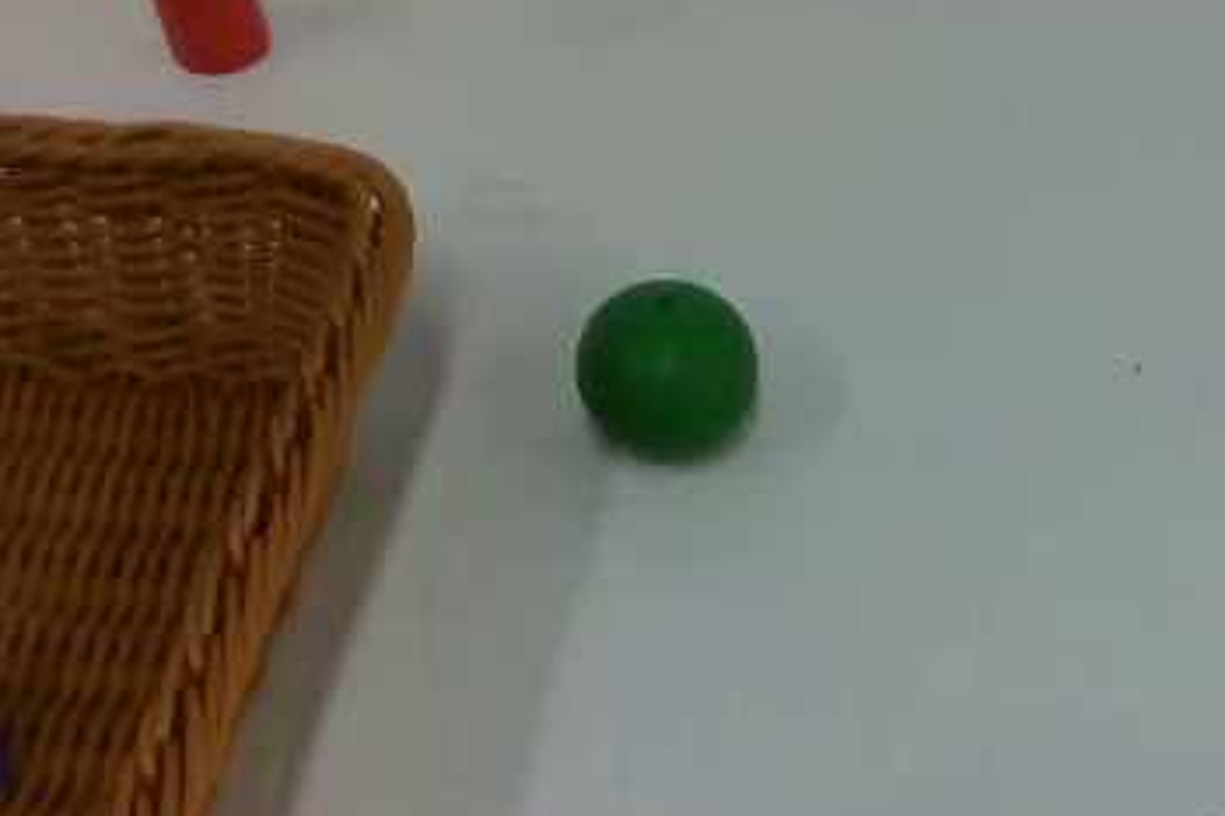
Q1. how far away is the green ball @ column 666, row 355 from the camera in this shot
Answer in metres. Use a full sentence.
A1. In camera coordinates, the green ball @ column 666, row 355 has a depth of 0.49m.

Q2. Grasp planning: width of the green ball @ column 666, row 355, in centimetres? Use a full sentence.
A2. From the image, the width of the green ball @ column 666, row 355 is estimated at 4cm.

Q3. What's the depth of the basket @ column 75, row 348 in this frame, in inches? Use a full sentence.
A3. The camera is separated from the basket @ column 75, row 348 by 21in.

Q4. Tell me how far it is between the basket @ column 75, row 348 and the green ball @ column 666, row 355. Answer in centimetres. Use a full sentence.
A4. A straight line from the basket @ column 75, row 348 to the green ball @ column 666, row 355 would be 16cm long.

